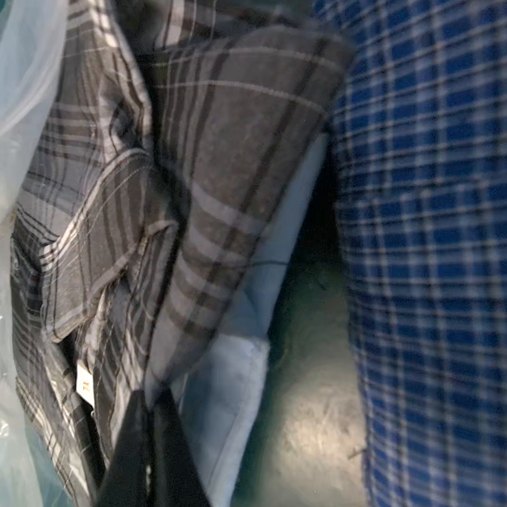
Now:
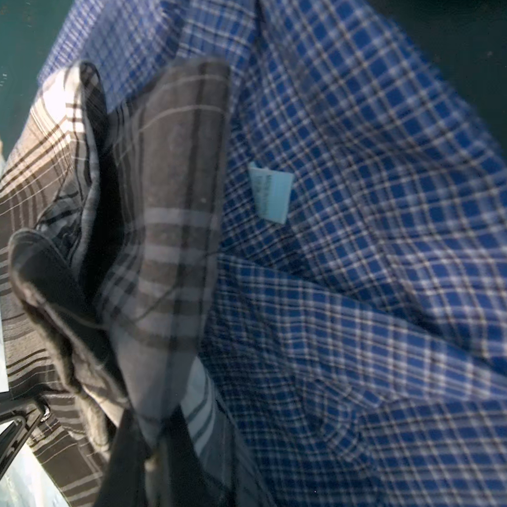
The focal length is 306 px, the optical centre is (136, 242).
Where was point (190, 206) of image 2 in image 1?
moved
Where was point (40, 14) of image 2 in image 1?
out of view
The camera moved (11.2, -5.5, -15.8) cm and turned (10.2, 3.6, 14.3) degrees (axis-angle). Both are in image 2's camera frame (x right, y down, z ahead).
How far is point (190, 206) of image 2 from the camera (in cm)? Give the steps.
Same point in image 1: it moved, so can't triangulate
Depth: about 7.3 cm
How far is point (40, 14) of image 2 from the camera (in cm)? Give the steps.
Same point in image 1: out of view, so can't triangulate
Depth: about 25.3 cm
